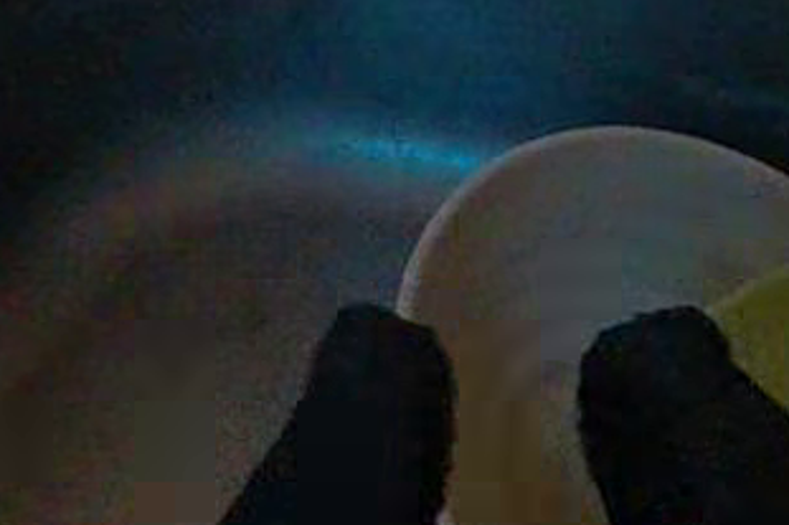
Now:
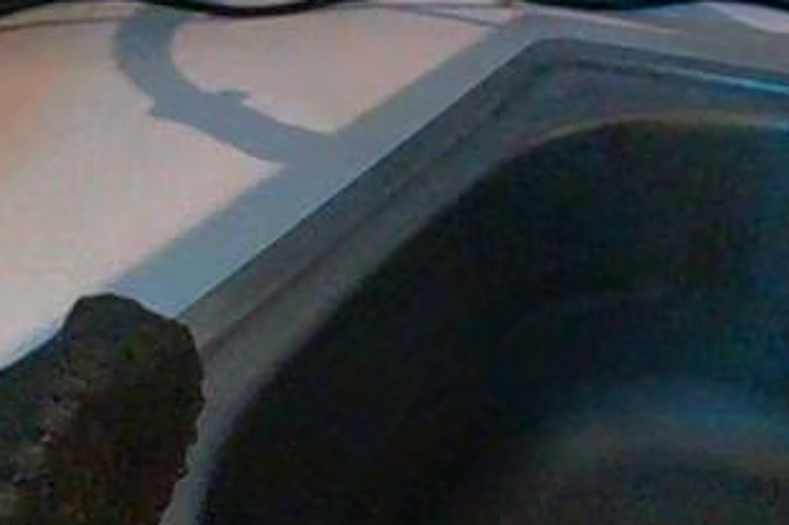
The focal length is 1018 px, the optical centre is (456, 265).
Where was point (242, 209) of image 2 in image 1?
out of view
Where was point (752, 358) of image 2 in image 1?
[361, 59]
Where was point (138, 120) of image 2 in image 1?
out of view
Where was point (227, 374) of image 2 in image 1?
out of view
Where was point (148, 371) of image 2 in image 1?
on the gripper
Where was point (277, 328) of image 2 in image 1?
out of view
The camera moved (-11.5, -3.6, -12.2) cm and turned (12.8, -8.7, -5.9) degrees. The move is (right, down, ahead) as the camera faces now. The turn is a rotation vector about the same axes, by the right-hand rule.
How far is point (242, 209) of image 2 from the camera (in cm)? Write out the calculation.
In image 1: out of view, so can't triangulate
Depth ≈ 36.9 cm
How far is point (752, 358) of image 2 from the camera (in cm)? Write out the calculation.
In image 1: (361, 59)
Lens distortion: small
Corrected for the turn = (361, 59) rotated by (-12.8, 8.7, 5.9) degrees = (526, 289)
Parallax in x = 526 - 752 = -226 px
Pixels from centre = 526 - 456 = 70 px
Depth = (focal length · move right - pixels from centre · move ahead) / parallax = (1018 · (-11.5) - 70 · (-12.2)) / (-226) = (-11707 - (-854)) / (-226) = -10853 / (-226) = 48.0 cm
